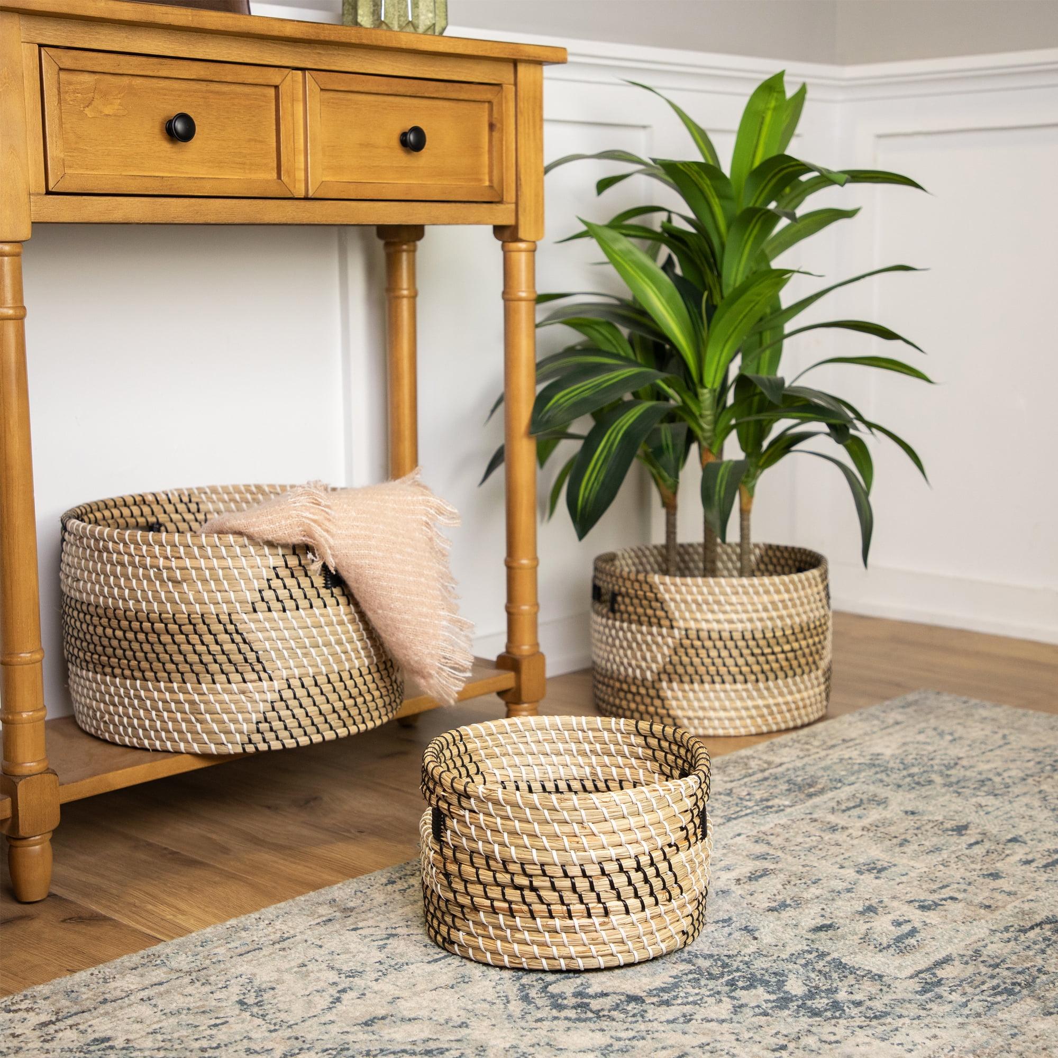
Q1. Could you estimate how far the green dracaena plant @ 710,328 is from the camera? Use meters. A rough figure will do.
A1. 3.0 metres

Q2. At what distance from the camera does pixel 969,174 appear? Use meters. A rough figure will do.
A2. 3.6 metres

Q3. What's the z-distance of the large storage basket @ 210,630 from the camera? Use meters. A rough figure will do.
A3. 2.5 metres

Q4. Report the depth value at the pink fringed throw blanket @ 380,565. Use meters. A rough figure will do.
A4. 2.6 metres

